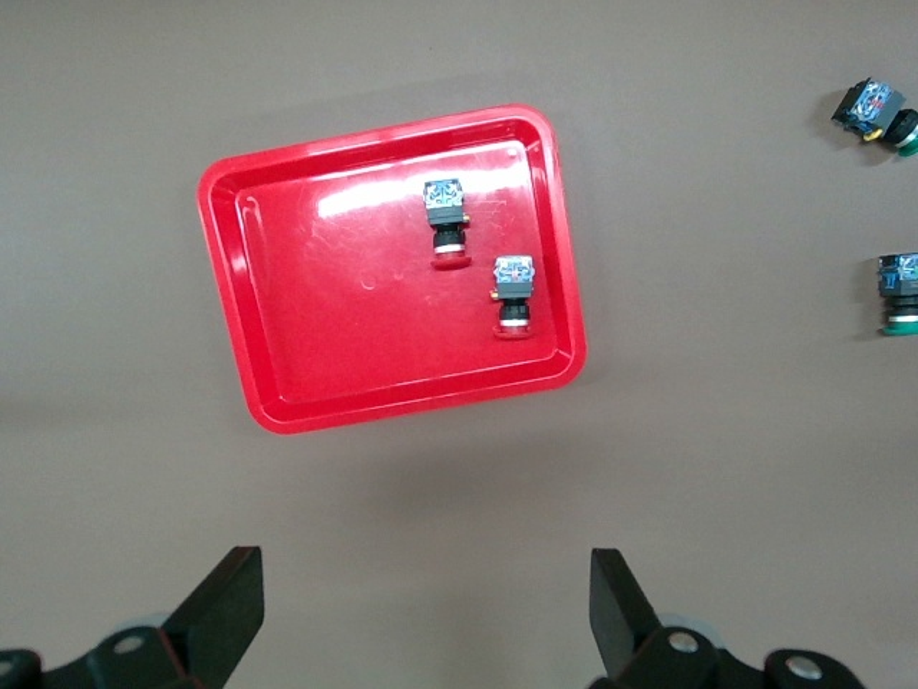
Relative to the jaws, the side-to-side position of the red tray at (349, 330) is 10.4 cm left.
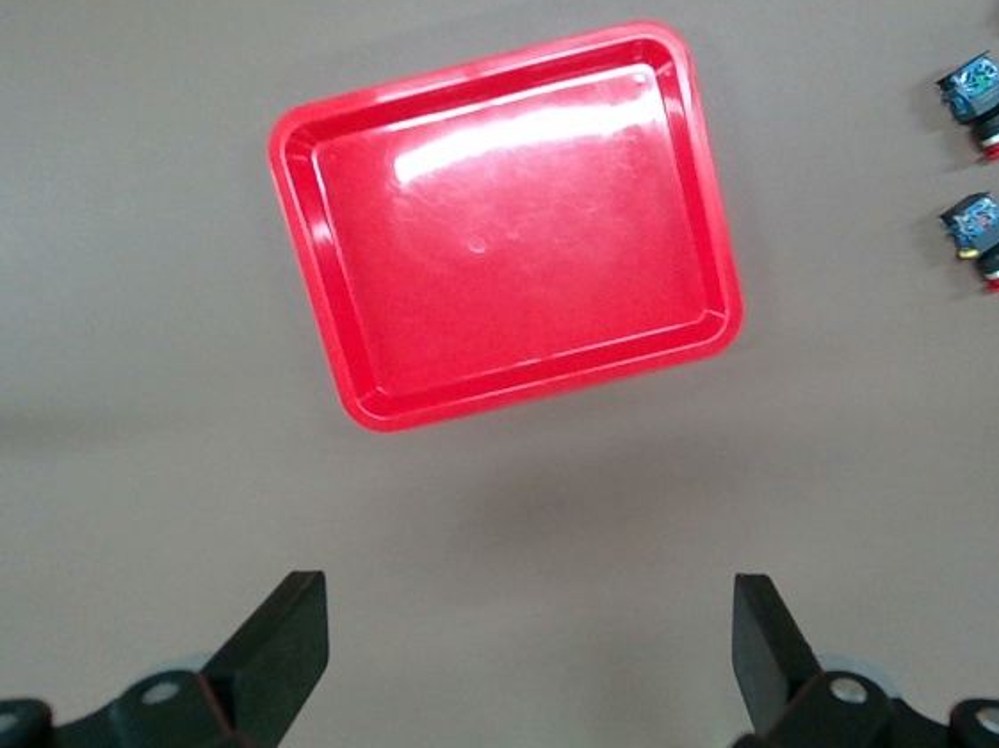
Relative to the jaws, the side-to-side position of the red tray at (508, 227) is 4.5 cm left.
